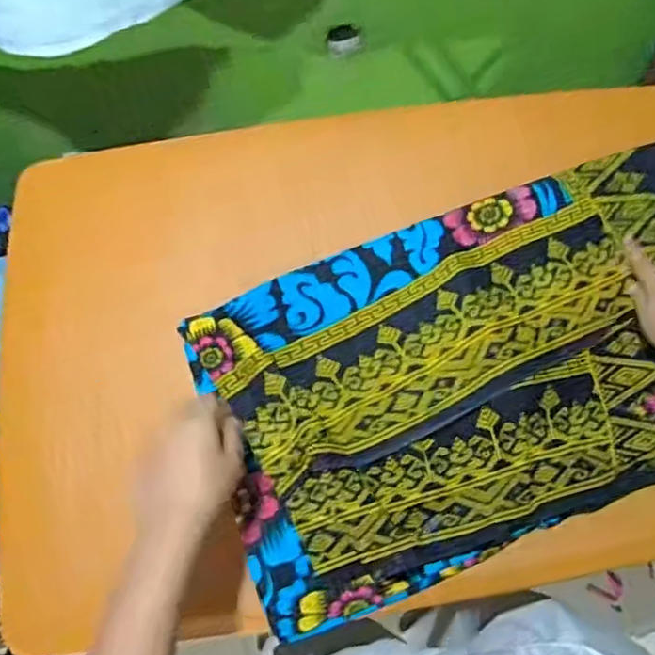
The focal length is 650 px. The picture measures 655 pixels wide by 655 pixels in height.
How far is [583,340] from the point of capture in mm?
573

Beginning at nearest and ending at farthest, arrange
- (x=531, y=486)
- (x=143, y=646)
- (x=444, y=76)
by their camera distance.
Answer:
1. (x=143, y=646)
2. (x=531, y=486)
3. (x=444, y=76)

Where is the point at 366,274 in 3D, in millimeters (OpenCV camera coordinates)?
(40, -50, 618)

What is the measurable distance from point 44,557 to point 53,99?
0.86m

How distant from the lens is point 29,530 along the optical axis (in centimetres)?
59.9

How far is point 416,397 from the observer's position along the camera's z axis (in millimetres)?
569

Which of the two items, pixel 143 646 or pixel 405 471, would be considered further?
pixel 405 471

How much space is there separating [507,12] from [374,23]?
21.8 centimetres

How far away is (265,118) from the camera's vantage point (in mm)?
1152

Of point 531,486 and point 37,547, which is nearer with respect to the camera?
point 531,486

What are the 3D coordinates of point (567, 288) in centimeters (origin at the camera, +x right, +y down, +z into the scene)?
(22.9, -3.7, 59.0)

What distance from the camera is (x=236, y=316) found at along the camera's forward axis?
1.987 ft

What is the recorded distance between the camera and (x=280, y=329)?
60.5cm

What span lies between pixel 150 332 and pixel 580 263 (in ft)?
1.38

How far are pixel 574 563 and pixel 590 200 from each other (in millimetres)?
371

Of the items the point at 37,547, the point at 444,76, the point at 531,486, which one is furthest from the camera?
the point at 444,76

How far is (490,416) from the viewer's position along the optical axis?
546mm

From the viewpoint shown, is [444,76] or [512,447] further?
[444,76]

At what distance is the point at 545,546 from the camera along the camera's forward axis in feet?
2.14

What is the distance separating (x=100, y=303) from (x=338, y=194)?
0.831 ft

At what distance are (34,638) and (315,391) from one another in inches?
12.21

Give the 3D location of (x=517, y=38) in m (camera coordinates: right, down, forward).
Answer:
(0.318, -0.481, 1.042)

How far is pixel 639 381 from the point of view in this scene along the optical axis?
558mm
